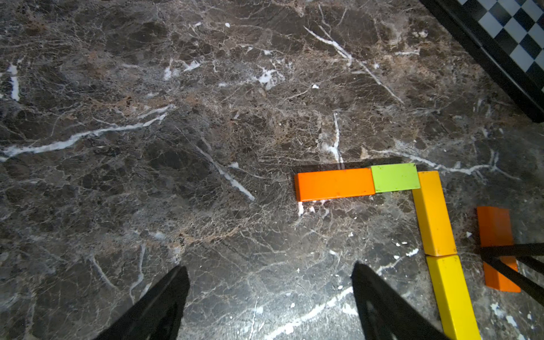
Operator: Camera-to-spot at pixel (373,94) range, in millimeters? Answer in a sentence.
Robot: The distance from the camera to the spot at pixel (373,94) is 259 mm.
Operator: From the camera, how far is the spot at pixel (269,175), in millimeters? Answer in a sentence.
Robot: The depth of the spot at pixel (269,175) is 217 mm.
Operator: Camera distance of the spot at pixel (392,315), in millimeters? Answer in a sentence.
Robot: From the lens, the spot at pixel (392,315) is about 66 mm away.
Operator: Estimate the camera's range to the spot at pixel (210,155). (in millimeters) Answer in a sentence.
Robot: The depth of the spot at pixel (210,155) is 211 mm.
